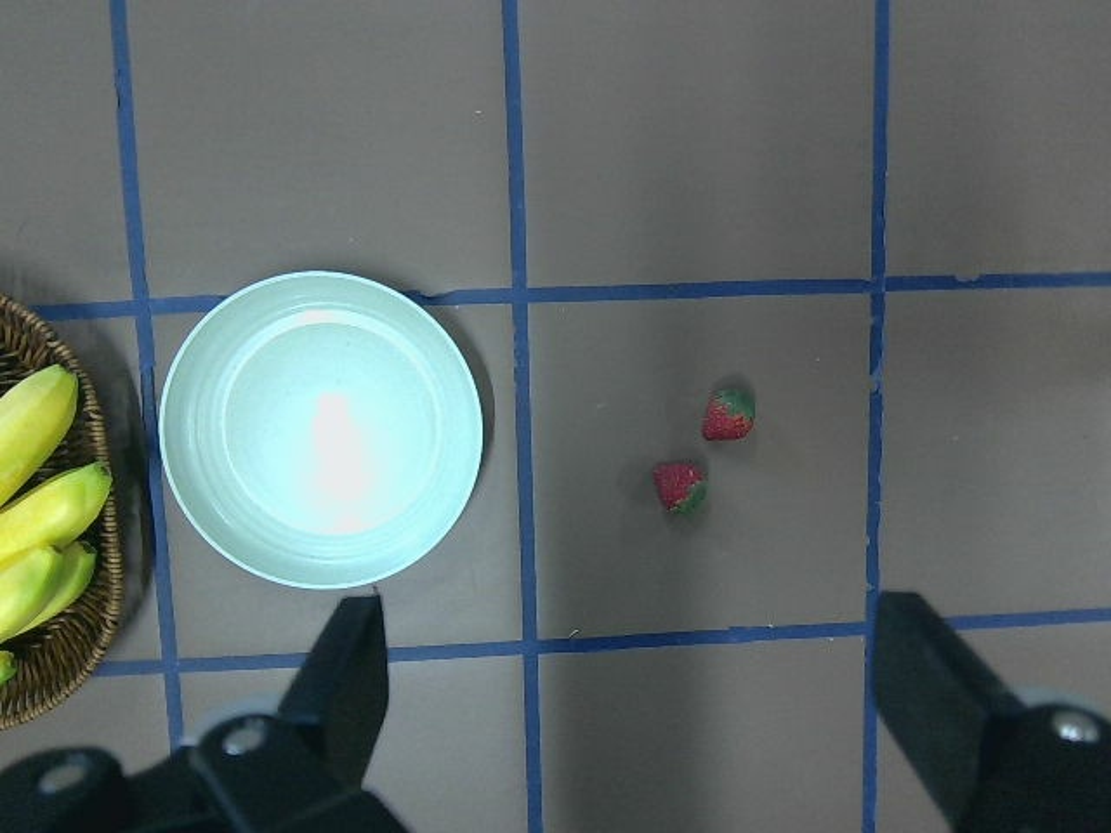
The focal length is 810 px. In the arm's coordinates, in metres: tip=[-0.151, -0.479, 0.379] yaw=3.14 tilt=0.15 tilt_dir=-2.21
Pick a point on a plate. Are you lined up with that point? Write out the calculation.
Plate: at (322, 415)
Where the gripper would land: (549, 423)
Gap right in the image ~ -0.145 m
Gap up in the image ~ 0.010 m
Image right, in the arm's axes = (cos(yaw), sin(yaw)) = (cos(3.14), sin(3.14)) = (-1.000, 0.002)
Image up, in the arm's axes = (-sin(yaw), cos(yaw)) = (-0.002, -1.000)
Move = gap right * image right + gap up * image up = -0.145 * (-1.000, 0.002) + 0.010 * (-0.002, -1.000) = (0.145, -0.010) m
New position = tip + move = (-0.151, -0.479) + (0.145, -0.010) = (-0.006, -0.489) m
Distance to move = sqrt(0.145**2 + (-0.010)**2) = 0.145 m
Lined up (within 0.02 m)? 0.145 >= 0.02, so no
